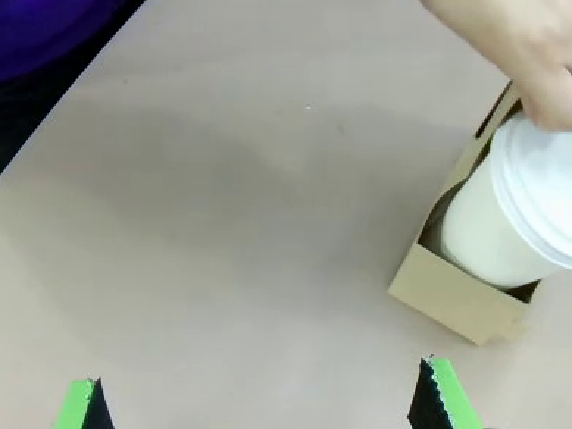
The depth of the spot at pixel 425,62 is 19.9 inches.
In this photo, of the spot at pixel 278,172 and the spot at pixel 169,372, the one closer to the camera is the spot at pixel 169,372.
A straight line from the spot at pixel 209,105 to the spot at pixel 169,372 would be 9.5 inches long.
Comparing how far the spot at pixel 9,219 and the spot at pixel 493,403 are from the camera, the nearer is the spot at pixel 493,403.
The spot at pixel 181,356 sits 14.7 inches from the camera.
